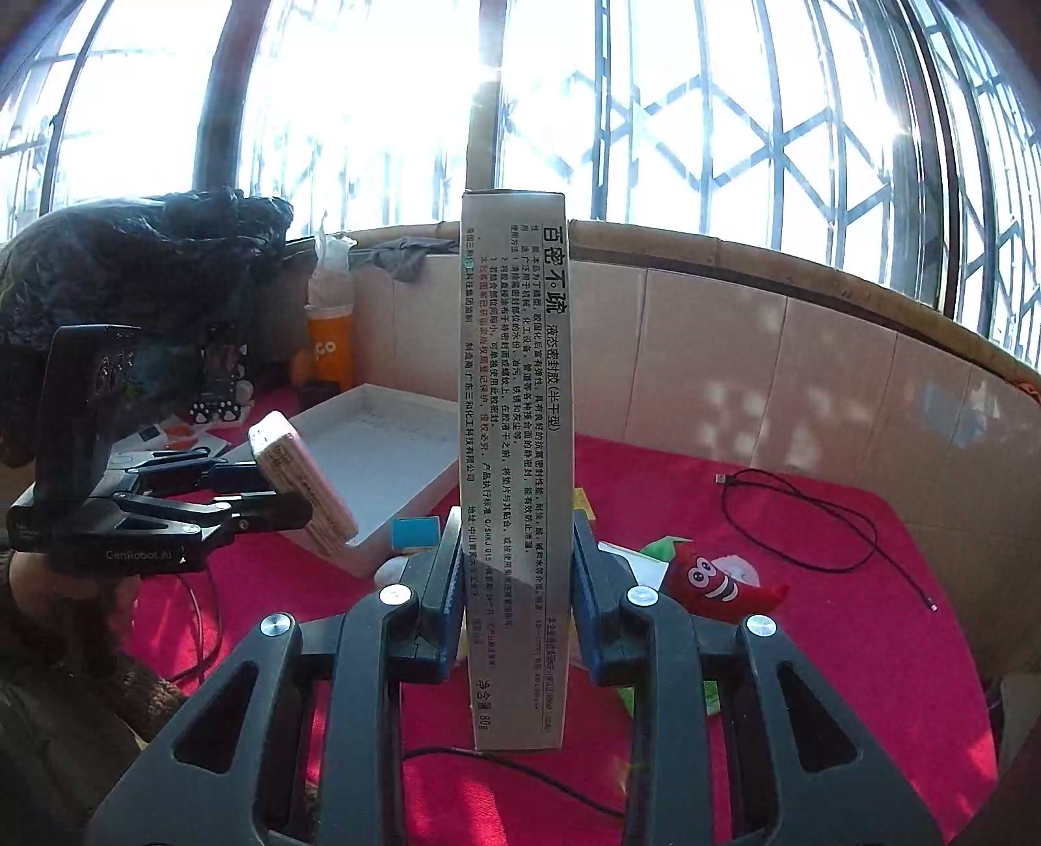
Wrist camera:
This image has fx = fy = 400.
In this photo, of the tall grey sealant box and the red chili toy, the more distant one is the red chili toy.
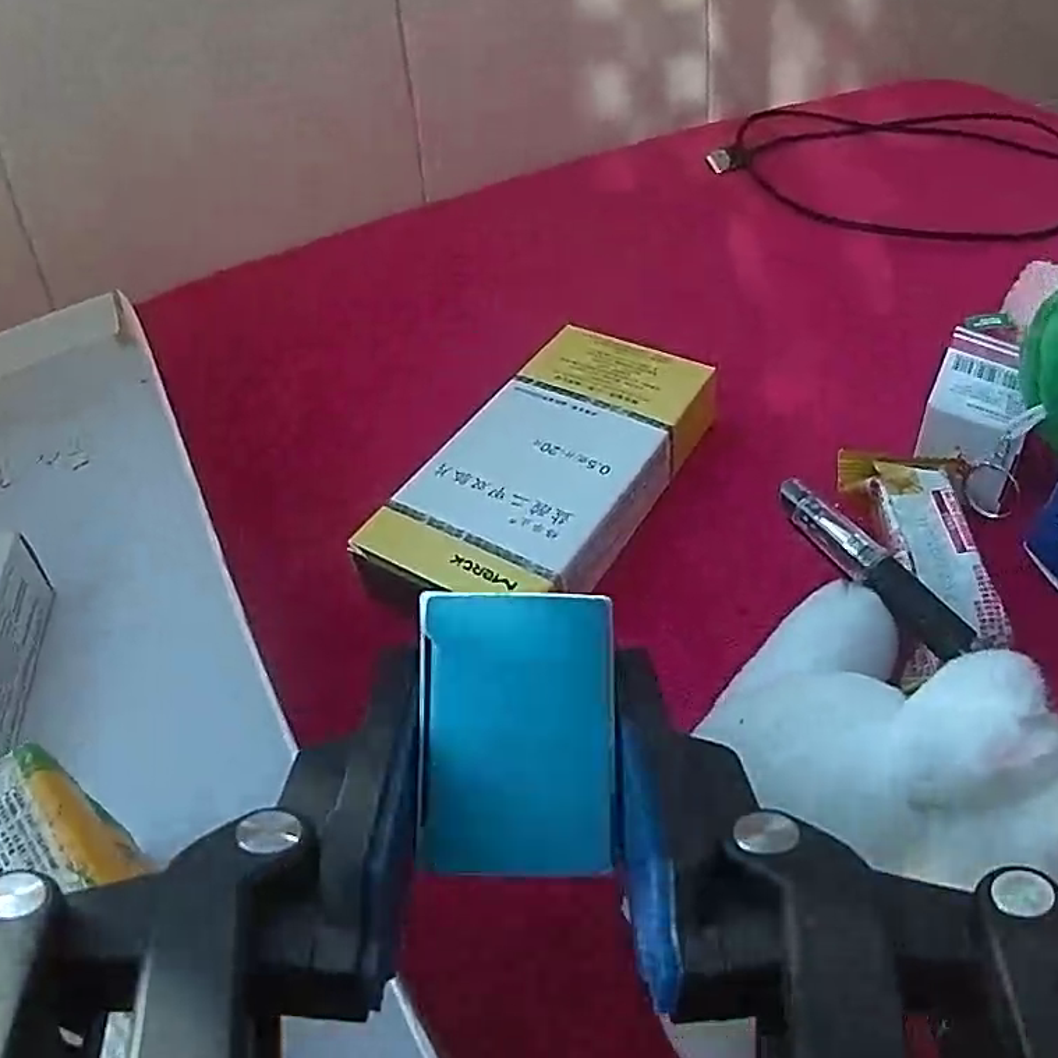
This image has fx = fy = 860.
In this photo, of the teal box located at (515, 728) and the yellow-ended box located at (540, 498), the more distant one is the yellow-ended box.
